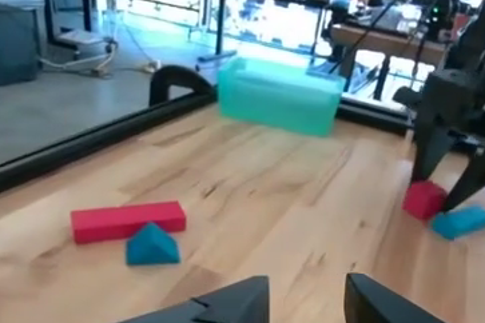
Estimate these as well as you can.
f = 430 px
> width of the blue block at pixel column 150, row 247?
about 3.8 cm
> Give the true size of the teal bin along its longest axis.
about 17.4 cm
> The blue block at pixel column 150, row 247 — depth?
about 33.2 cm
